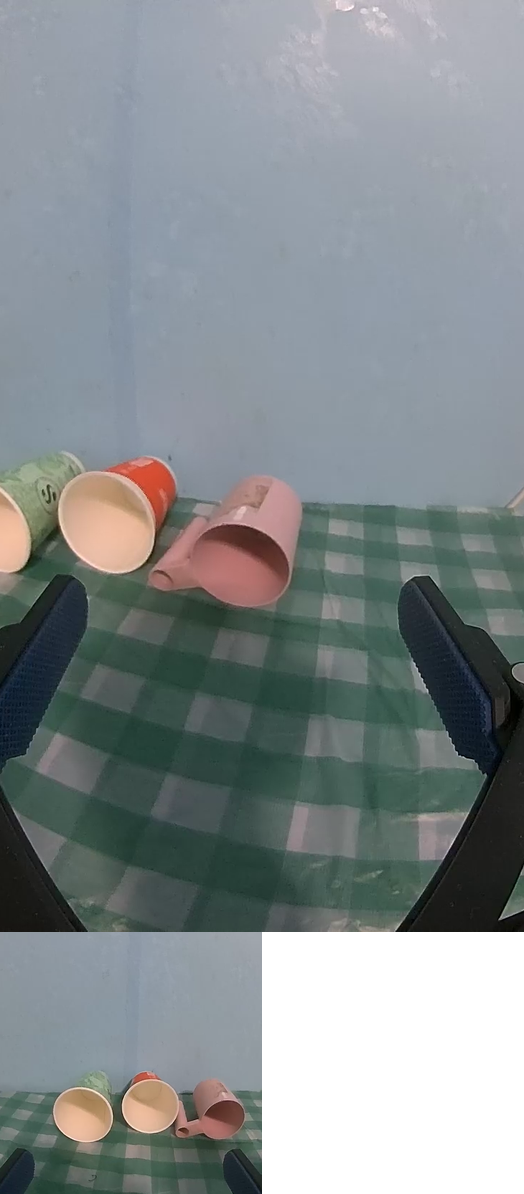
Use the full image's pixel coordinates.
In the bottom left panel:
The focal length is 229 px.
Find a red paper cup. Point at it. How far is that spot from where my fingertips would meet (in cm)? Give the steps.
Where the fingertips would meet: at (126, 1142), depth ≈ 13.1 cm
Red paper cup: at (148, 1106), depth ≈ 39.2 cm
Forward = object depth − fingertip depth = 39.2 − 13.1 = 26.1 cm
Right of the fingertips ≈ 3.8 cm
Down from the fingertips ≈ 0.5 cm
Straight-line distance = √(forward² + right² + down²) = √(26.1² + 3.8² + 0.5²) = 26.4 cm
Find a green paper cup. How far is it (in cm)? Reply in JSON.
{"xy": [84, 1112], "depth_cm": 37.2}
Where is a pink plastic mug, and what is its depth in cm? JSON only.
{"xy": [218, 1119], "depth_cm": 35.9}
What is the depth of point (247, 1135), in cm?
34.8
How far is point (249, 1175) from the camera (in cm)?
7.7
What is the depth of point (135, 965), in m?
0.370
